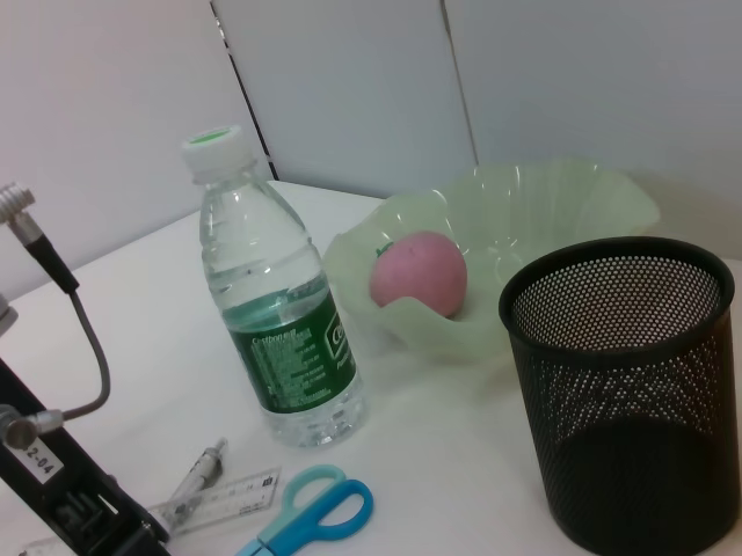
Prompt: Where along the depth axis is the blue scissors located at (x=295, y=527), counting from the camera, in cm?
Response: From the viewpoint of this photo, the blue scissors located at (x=295, y=527) is 33.7 centimetres away.

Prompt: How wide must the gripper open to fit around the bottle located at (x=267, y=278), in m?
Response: The breadth of the bottle located at (x=267, y=278) is about 0.057 metres.

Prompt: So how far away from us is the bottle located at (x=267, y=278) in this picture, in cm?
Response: In camera coordinates, the bottle located at (x=267, y=278) has a depth of 35.1 centimetres.

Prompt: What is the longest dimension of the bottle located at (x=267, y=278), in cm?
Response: At its longest, the bottle located at (x=267, y=278) measures roughly 17.8 centimetres.

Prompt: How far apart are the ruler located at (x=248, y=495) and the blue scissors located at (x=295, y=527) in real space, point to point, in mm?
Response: The ruler located at (x=248, y=495) and the blue scissors located at (x=295, y=527) sit about 47 millimetres from each other.

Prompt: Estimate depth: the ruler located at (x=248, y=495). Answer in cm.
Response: The ruler located at (x=248, y=495) sits 37.4 centimetres from the camera.

